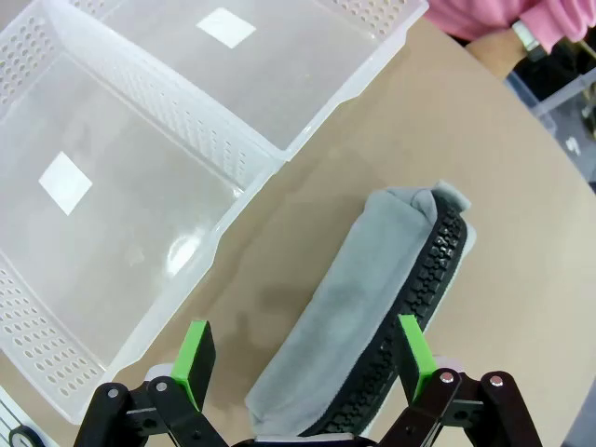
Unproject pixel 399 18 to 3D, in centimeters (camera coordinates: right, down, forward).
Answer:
(9.4, -19.9, 26.4)

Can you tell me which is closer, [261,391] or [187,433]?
[187,433]

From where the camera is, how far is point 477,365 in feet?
0.905

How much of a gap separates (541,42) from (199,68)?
0.461m

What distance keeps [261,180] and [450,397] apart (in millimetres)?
149

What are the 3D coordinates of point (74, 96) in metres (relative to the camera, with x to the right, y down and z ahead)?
(-0.209, -0.126, 0.251)

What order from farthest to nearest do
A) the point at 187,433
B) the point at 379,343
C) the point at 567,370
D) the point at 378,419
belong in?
the point at 567,370
the point at 378,419
the point at 379,343
the point at 187,433

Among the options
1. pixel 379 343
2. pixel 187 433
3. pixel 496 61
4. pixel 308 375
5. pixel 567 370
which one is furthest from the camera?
pixel 496 61

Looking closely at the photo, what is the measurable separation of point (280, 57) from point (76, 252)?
24.8 cm

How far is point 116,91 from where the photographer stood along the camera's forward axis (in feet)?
0.841

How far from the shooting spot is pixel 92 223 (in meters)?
0.240

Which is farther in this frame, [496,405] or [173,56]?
[173,56]

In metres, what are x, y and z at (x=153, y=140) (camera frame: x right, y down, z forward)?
(-0.121, -0.075, 0.257)

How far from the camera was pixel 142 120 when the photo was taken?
0.847 feet

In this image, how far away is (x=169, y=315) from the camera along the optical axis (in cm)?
17.5

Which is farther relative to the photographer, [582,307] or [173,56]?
[582,307]

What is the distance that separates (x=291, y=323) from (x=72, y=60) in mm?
328

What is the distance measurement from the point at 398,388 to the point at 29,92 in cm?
45.3

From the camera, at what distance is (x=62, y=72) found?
25.1 centimetres

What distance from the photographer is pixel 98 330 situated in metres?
0.229

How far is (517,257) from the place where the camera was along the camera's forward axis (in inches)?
11.78

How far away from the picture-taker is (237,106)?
0.893ft

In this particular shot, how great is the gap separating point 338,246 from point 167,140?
0.166 m
